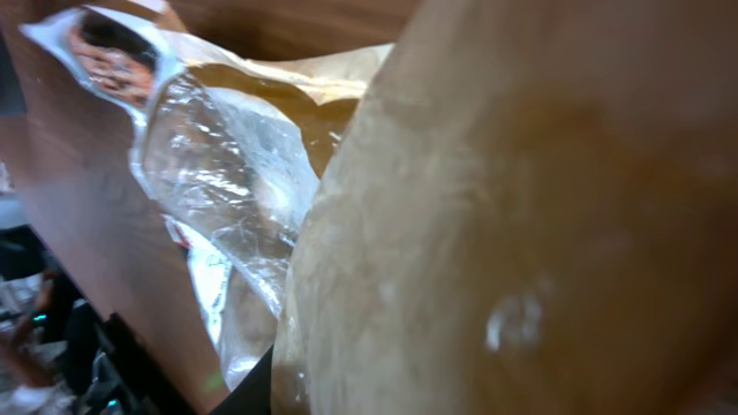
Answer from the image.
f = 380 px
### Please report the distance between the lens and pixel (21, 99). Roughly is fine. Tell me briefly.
The distance between the lens and pixel (21, 99) is 351 mm.

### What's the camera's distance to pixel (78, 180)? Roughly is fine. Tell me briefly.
The distance between the lens and pixel (78, 180) is 316 mm.

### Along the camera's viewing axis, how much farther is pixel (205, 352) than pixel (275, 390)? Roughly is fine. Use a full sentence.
From the camera, pixel (205, 352) is more distant than pixel (275, 390) by 185 mm.

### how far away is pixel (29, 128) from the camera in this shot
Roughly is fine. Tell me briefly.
Measured from the camera, pixel (29, 128) is 380 mm away.

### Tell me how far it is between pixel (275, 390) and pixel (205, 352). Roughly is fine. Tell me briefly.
Pixel (275, 390) and pixel (205, 352) sit about 217 mm from each other.

